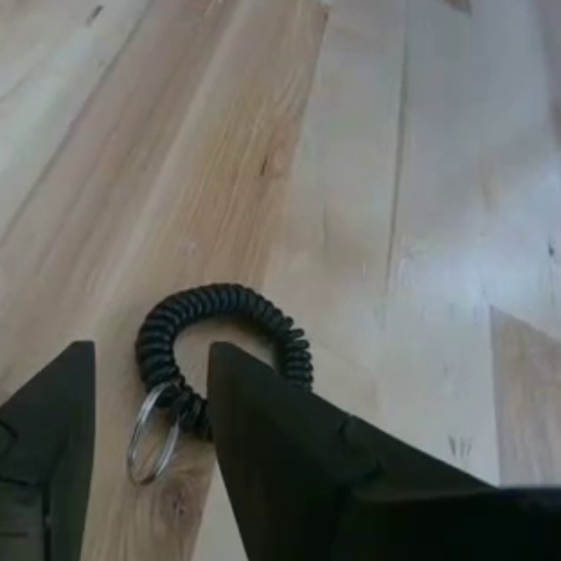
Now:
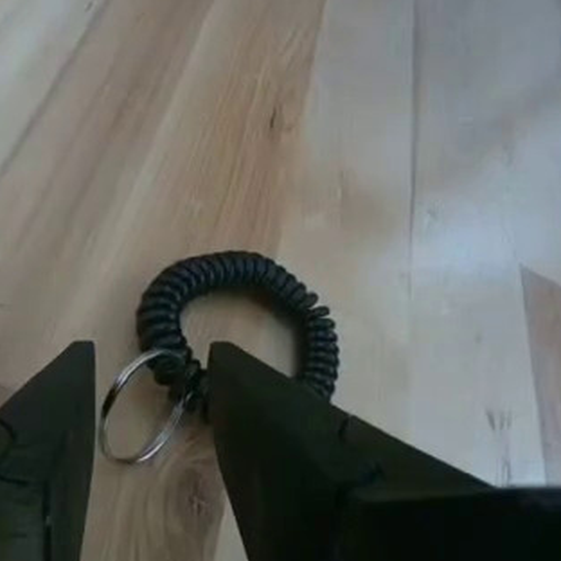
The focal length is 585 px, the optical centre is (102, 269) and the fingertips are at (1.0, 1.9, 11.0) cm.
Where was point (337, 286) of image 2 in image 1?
[316, 321]
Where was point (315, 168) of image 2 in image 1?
[301, 212]
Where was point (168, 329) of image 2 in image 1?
[163, 360]
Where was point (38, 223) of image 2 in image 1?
[50, 259]
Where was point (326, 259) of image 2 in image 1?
[307, 296]
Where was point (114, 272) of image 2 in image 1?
[115, 303]
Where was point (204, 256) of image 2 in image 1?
[194, 289]
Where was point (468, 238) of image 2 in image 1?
[442, 278]
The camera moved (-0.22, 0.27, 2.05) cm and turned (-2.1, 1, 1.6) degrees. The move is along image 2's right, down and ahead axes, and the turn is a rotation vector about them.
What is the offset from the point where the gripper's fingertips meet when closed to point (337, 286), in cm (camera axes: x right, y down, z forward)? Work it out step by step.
Match in image 1: (316, 321)
Lens distortion: small
Corrected for the turn = (316, 321) rotated by (2.1, -1, -1.6) degrees = (305, 293)
Parallax in x = 305 - 337 = -32 px
Pixels from centre = 305 - 102 = 203 px
Depth = (focal length * move right - pixels from centre * move ahead) / parallax = (585 * (-0.22) - 203 * 2.05) / (-32) = (-128.7 - 416.15) / (-32) = -544.85 / (-32) = 17.0 cm
Right of the camera = (x - centre x) * depth / focal length = (337 - 102) * 17.0 / 585 = 6.8 cm
Down from the camera = (y - centre y) * depth / focal length = (286 - 269) * 17.0 / 585 = 0.5 cm
Offset = (right, down, depth) - fingertips = (6.8, 0.5, 17.0) - (1.0, 1.9, 11.0) = (5.8, -1.4, 6.0) cm
Between the fingers? no
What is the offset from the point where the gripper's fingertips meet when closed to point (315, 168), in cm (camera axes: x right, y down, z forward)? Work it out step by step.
Match in image 1: (301, 212)
Lens distortion: small
Corrected for the turn = (301, 212) rotated by (2.1, -1, -1.6) degrees = (289, 185)
Parallax in x = 289 - 315 = -26 px
Pixels from centre = 289 - 102 = 187 px
Depth = (focal length * move right - pixels from centre * move ahead) / parallax = (585 * (-0.22) - 187 * 2.05) / (-26) = (-128.7 - 383.35) / (-26) = -512.05 / (-26) = 19.7 cm
Right of the camera = (x - centre x) * depth / focal length = (315 - 102) * 19.7 / 585 = 7.2 cm
Down from the camera = (y - centre y) * depth / focal length = (168 - 269) * 19.7 / 585 = -3.4 cm
Offset = (right, down, depth) - fingertips = (7.2, -3.4, 19.7) - (1.0, 1.9, 11.0) = (6.2, -5.3, 8.7) cm
Between the fingers? no
